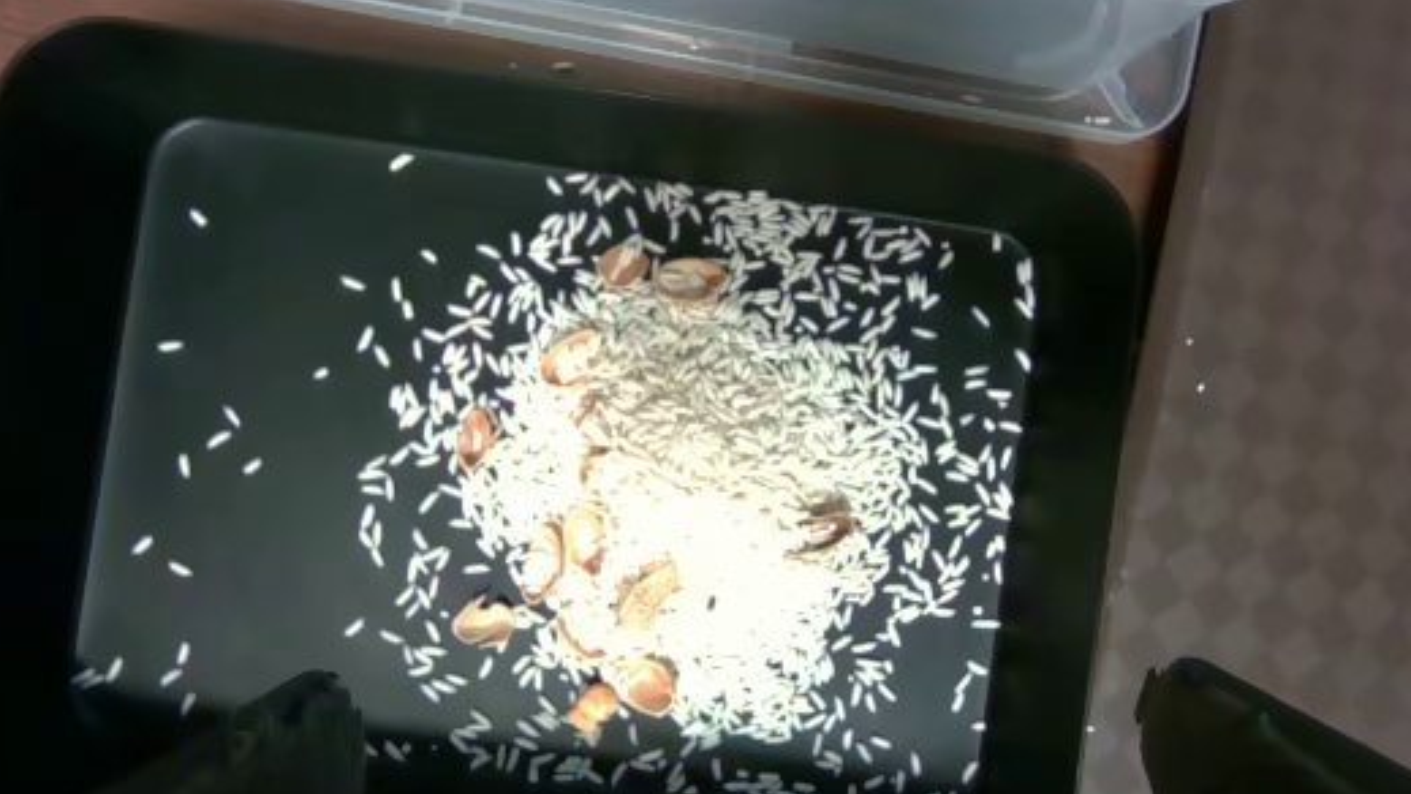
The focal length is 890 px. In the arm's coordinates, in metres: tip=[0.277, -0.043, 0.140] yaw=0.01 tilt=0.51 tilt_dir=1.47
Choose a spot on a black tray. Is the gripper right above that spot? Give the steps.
Black tray: at (9, 749)
Going straight down, the gripper lands at: (703, 554)
Error right in the picture ≈ -0.170 m
Error up in the picture ≈ -0.047 m
Picture right, in the arm's axes = (cos(yaw), sin(yaw)) = (cos(0.01), sin(0.01)) = (1.000, 0.010)
Picture up, in the arm's axes = (-sin(yaw), cos(yaw)) = (-0.010, 1.000)
Move = error right × picture right + error up × picture up = -0.170 × (1.000, 0.010) + (-0.047) × (-0.010, 1.000) = (-0.170, -0.049) m
Goal = tip + move = (0.277, -0.043) + (-0.170, -0.049) = (0.107, -0.092) m
Length of the move = √((-0.170)² + (-0.049)²) = 0.177 m
Lined up (within 0.02 m)? 0.177 ≥ 0.02, so no
